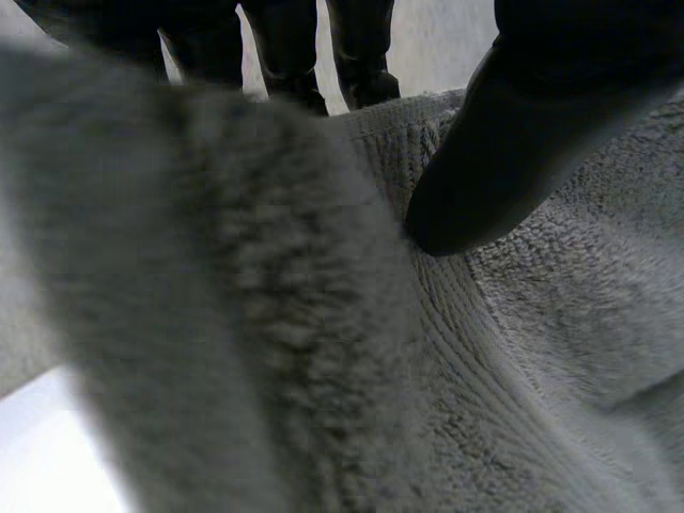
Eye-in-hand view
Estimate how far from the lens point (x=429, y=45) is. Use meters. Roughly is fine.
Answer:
0.96 m
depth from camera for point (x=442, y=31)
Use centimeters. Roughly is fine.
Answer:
98 cm
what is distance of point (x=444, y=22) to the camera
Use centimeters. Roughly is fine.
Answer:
98 cm
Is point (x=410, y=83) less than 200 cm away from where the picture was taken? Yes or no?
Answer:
yes
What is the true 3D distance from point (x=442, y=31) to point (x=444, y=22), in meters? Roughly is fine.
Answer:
0.02 m
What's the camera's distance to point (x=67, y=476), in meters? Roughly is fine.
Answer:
0.30 m
